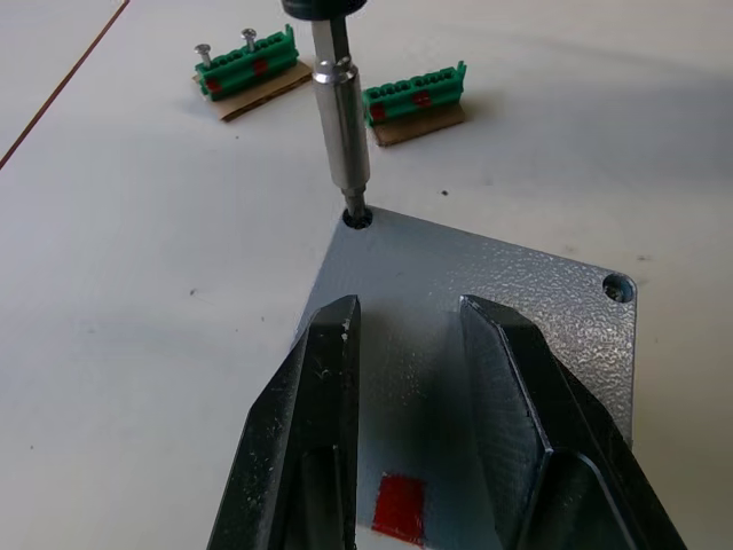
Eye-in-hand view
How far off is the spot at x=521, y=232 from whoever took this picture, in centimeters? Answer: 18.4 cm
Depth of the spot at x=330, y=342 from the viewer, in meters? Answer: 0.074 m
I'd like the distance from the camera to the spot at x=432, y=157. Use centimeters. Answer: 20.1 cm
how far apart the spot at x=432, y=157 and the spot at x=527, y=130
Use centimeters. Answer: 4.9 cm
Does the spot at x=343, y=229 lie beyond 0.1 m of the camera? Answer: yes
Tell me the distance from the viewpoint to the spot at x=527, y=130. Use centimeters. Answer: 20.9 cm
